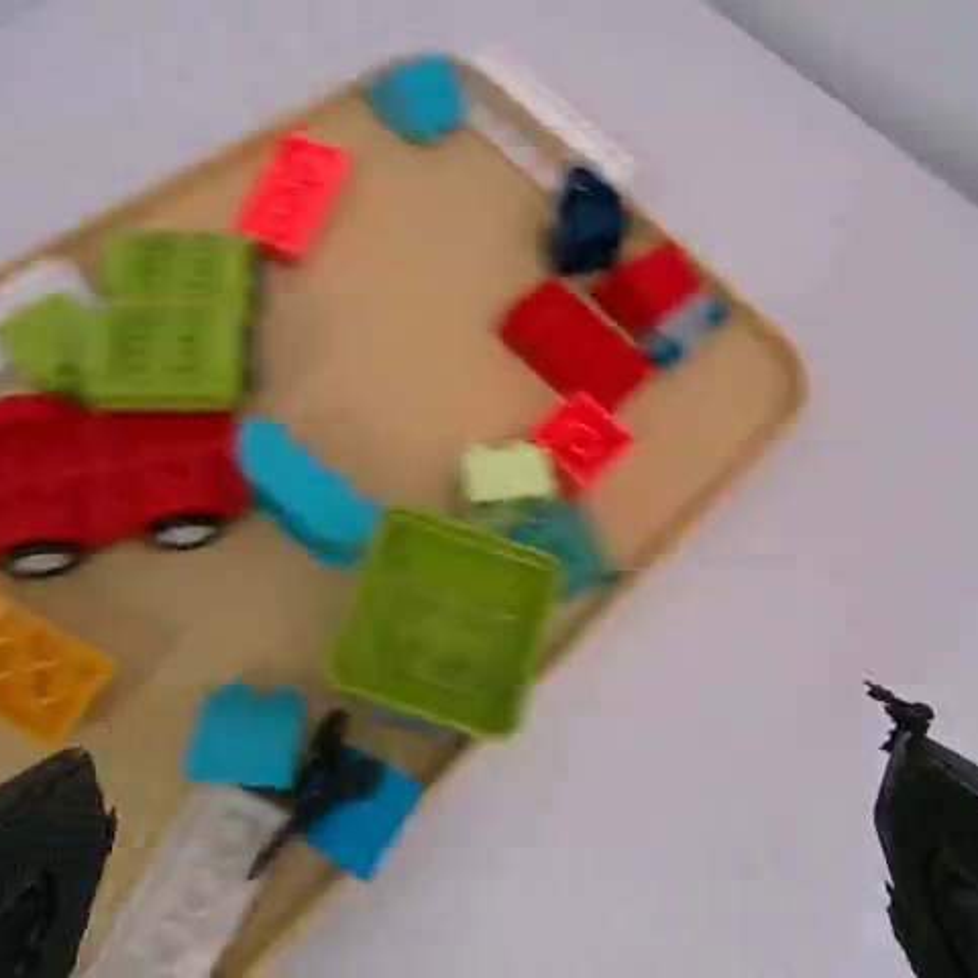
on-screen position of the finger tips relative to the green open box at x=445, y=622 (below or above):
below
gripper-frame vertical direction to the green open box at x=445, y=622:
down
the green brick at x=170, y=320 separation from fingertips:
25.1 centimeters
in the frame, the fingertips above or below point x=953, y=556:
below
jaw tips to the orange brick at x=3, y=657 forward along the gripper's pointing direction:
13.4 centimeters
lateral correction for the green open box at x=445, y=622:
left
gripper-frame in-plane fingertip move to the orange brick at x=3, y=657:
15.6 centimeters to the left / 8.4 centimeters down
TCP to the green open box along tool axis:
15.9 centimeters
